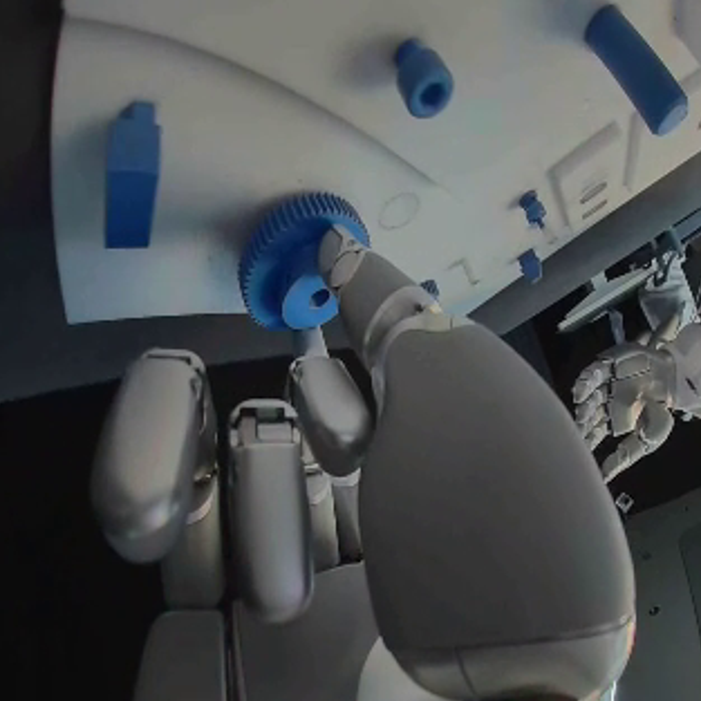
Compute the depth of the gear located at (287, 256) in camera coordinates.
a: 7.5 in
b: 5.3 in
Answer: b
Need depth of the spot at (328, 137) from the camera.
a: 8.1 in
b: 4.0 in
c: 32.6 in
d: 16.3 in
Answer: b
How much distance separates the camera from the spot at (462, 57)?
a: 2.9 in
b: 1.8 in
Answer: a
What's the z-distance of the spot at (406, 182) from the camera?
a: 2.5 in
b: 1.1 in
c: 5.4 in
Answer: c
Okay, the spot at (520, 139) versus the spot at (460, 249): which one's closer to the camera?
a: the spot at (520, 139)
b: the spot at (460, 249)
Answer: a
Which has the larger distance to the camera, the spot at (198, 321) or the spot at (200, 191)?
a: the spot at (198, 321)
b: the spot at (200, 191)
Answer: a
